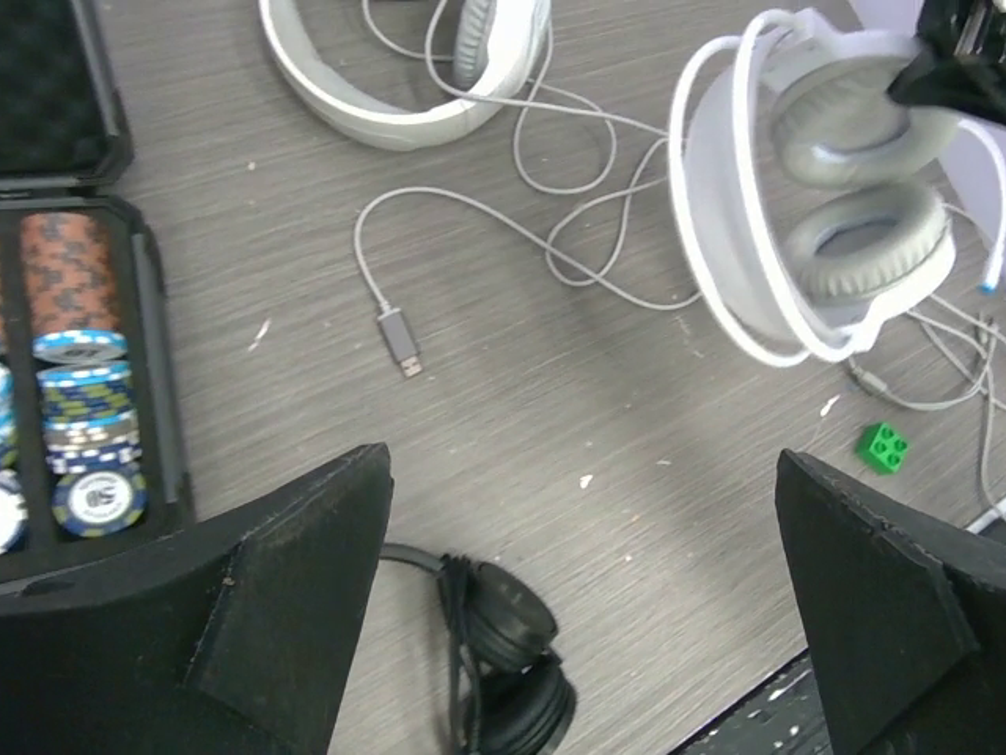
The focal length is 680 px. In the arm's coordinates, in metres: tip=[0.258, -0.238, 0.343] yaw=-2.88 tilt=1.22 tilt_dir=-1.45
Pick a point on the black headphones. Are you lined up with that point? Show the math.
Black headphones: at (511, 716)
Where the gripper would land if it went straight down: (421, 556)
Error right in the picture ≈ 0.054 m
Error up in the picture ≈ -0.088 m
Picture right, in the arm's axes = (cos(yaw), sin(yaw)) = (cos(-2.88), sin(-2.88)) = (-0.966, -0.259)
Picture up, in the arm's axes = (-sin(yaw), cos(yaw)) = (0.259, -0.966)
Move = error right × picture right + error up × picture up = 0.054 × (-0.966, -0.259) + (-0.088) × (0.259, -0.966) = (-0.075, 0.071) m
Target = tip + move = (0.258, -0.238) + (-0.075, 0.071) = (0.183, -0.167) m
Distance to move = √((-0.075)² + 0.071²) = 0.103 m
Lined up (within 0.02 m)? 0.103 ≥ 0.02, so no
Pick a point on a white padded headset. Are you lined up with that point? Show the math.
White padded headset: at (826, 279)
Where the gripper would land if it went straight down: (421, 556)
Error right in the picture ≈ 0.212 m
Error up in the picture ≈ 0.159 m
Picture right, in the arm's axes = (cos(yaw), sin(yaw)) = (cos(-2.88), sin(-2.88)) = (-0.966, -0.259)
Picture up, in the arm's axes = (-sin(yaw), cos(yaw)) = (0.259, -0.966)
Move = error right × picture right + error up × picture up = 0.212 × (-0.966, -0.259) + 0.159 × (0.259, -0.966) = (-0.164, -0.209) m
Target = tip + move = (0.258, -0.238) + (-0.164, -0.209) = (0.094, -0.447) m
Distance to move = √((-0.164)² + (-0.209)²) = 0.266 m
Lined up (within 0.02 m)? 0.266 ≥ 0.02, so no
